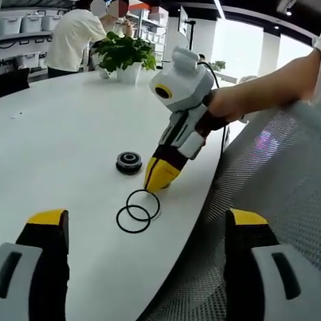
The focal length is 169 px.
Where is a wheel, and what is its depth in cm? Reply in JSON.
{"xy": [130, 163], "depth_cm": 27.3}
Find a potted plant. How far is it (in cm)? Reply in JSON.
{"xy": [122, 53], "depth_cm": 83.9}
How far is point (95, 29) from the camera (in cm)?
112.7
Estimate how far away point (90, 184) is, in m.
0.241
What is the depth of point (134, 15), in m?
3.164
